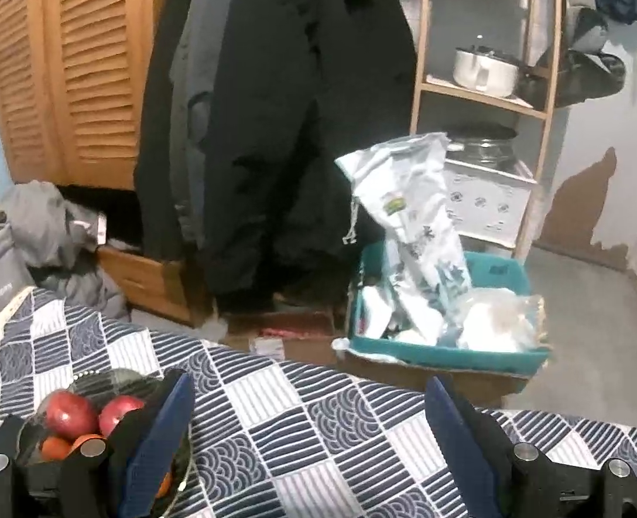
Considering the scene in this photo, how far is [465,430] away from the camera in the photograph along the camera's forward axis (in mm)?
80

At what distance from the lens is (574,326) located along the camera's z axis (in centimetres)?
107.7

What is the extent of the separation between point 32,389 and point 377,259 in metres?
0.650

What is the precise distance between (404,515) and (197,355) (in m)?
0.334

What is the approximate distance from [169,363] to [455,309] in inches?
18.13

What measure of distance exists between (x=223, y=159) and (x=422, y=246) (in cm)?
35.7

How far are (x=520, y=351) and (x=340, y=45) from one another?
23.27 inches

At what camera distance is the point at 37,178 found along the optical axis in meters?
0.853

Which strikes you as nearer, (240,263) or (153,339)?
(153,339)

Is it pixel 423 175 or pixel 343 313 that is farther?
pixel 343 313

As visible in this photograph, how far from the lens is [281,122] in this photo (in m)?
0.539

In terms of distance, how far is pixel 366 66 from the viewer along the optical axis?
582 mm

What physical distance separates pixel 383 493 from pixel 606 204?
5.504 ft

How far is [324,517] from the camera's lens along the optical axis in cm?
30.1

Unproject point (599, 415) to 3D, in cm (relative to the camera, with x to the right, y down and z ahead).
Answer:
(84.8, 44.6, 75.7)

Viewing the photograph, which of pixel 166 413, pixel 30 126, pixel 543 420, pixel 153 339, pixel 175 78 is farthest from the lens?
pixel 30 126

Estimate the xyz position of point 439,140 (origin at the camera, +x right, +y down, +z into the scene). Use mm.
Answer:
(211, -210, 586)

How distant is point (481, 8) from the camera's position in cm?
72.5

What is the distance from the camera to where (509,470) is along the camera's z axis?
0.208ft

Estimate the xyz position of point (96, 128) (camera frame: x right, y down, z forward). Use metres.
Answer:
(-0.527, -0.325, 0.710)

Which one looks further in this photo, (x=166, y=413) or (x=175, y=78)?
(x=175, y=78)

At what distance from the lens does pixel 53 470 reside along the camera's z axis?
0.058 meters

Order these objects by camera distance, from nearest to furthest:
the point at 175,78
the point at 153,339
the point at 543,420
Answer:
the point at 543,420, the point at 153,339, the point at 175,78
